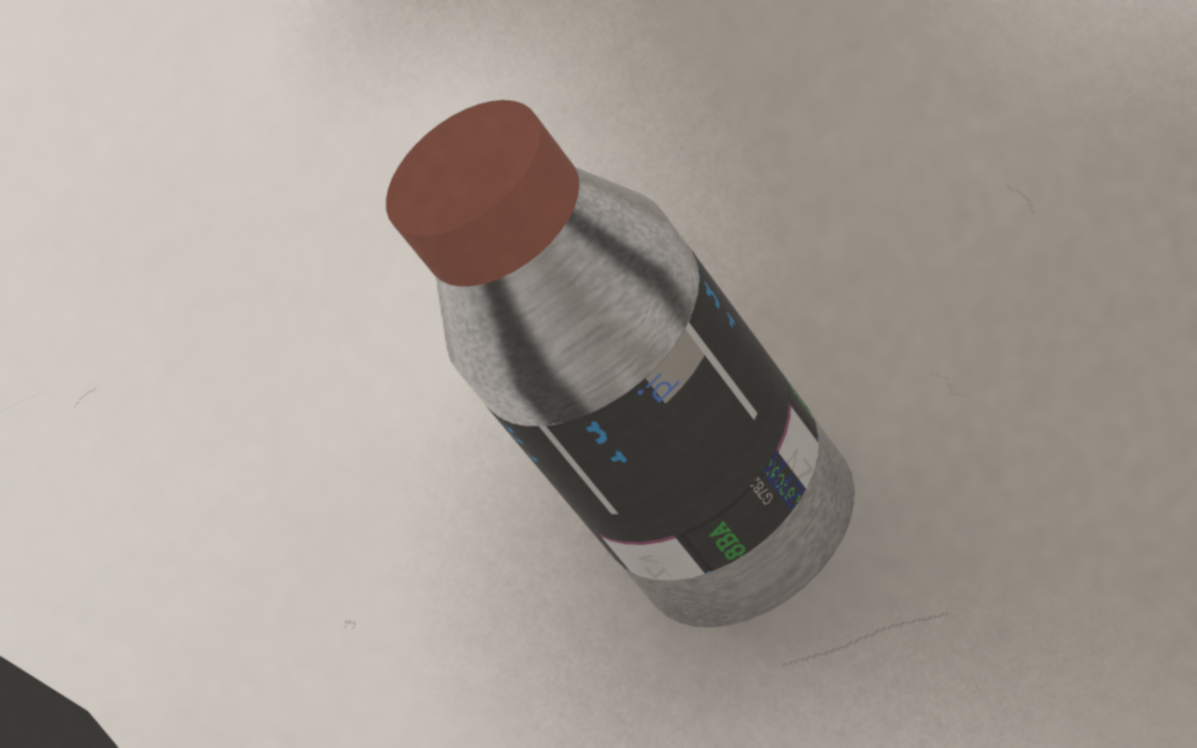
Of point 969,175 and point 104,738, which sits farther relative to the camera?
point 969,175

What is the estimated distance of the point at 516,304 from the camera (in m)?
0.504

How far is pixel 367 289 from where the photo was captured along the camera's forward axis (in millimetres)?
679

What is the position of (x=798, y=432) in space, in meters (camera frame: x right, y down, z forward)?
(0.036, 0.010, 0.542)

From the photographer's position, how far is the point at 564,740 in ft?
1.823

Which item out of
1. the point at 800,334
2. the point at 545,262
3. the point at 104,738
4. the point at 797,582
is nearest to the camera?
the point at 104,738

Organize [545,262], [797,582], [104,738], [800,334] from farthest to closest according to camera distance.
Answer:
1. [800,334]
2. [797,582]
3. [545,262]
4. [104,738]

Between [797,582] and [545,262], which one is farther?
[797,582]

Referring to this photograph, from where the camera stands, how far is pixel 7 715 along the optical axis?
1.412 feet

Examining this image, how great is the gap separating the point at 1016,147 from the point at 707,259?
0.225 feet

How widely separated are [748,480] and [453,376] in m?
0.125

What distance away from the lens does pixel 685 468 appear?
0.525 meters

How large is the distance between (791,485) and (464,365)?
0.212 feet

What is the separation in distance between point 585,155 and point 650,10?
0.145 ft

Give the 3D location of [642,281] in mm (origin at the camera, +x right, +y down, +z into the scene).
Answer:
(7, -15, 508)

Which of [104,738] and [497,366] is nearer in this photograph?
[104,738]

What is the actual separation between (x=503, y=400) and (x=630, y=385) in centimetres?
2.2

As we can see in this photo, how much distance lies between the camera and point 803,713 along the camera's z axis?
530mm

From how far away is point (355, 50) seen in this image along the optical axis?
2.450 feet

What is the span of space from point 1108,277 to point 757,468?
0.260 ft

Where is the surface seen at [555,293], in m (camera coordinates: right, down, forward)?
(-0.007, -0.013, 0.504)

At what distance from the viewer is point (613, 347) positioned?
0.507 meters

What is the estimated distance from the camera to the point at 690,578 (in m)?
0.544
